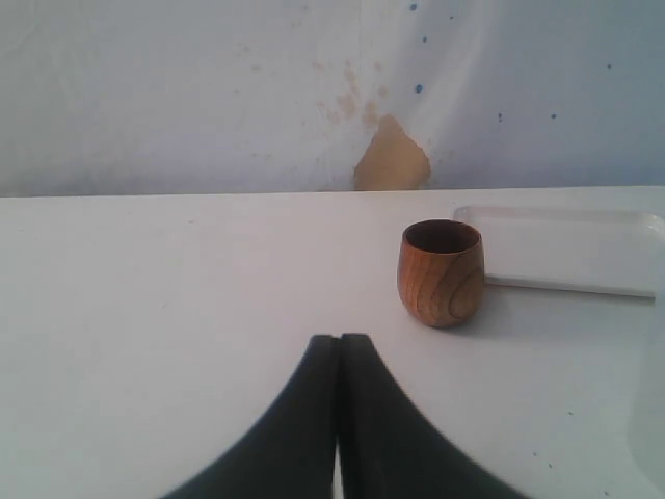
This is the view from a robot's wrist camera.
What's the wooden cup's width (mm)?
69 mm
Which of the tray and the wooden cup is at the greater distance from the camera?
The tray
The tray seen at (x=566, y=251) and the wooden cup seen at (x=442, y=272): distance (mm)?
207 mm
